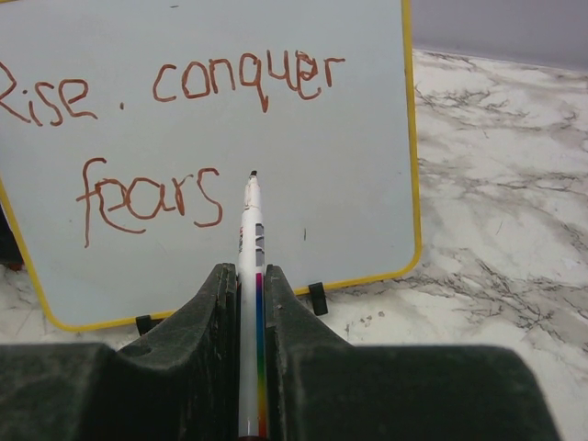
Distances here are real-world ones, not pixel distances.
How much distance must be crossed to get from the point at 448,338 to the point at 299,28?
292 millimetres

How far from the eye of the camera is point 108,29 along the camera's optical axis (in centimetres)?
28.5

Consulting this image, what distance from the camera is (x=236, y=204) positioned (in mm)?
336

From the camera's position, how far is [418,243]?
36.4 centimetres

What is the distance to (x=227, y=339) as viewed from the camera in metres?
0.081

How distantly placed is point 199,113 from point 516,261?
333 millimetres

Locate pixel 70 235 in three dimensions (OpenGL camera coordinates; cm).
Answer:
(-19.1, -1.3, -32.8)

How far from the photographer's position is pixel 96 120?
303 mm

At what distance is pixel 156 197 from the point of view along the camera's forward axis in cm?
32.6

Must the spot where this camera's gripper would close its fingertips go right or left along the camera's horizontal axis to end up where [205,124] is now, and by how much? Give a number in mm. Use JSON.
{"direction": "left", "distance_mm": 55}

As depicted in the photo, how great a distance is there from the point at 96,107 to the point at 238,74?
0.114 m

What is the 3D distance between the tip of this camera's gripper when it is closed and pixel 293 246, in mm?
205

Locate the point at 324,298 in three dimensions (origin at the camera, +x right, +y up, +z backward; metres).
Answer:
(0.027, -0.070, -0.363)

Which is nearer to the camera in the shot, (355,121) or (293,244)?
(355,121)

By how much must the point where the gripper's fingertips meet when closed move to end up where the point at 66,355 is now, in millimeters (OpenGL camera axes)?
(-5, 8, 115)

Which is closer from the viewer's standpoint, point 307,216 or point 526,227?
point 307,216

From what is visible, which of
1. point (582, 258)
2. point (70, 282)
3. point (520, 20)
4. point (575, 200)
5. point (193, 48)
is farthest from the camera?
point (520, 20)

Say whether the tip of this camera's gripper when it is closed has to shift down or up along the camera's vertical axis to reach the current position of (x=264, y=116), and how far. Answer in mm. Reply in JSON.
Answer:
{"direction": "up", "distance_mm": 102}

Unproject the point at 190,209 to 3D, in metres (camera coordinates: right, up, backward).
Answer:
(-0.088, 0.010, -0.332)

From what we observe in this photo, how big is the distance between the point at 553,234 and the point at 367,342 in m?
0.227

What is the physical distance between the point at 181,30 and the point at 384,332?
30.6 cm

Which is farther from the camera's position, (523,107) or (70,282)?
(523,107)

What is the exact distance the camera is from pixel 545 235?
16.62 inches

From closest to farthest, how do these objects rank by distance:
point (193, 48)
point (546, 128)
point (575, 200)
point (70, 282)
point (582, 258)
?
1. point (193, 48)
2. point (70, 282)
3. point (582, 258)
4. point (575, 200)
5. point (546, 128)

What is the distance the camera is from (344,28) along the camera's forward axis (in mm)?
304

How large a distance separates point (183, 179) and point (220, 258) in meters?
0.076

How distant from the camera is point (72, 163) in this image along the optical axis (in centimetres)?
31.0
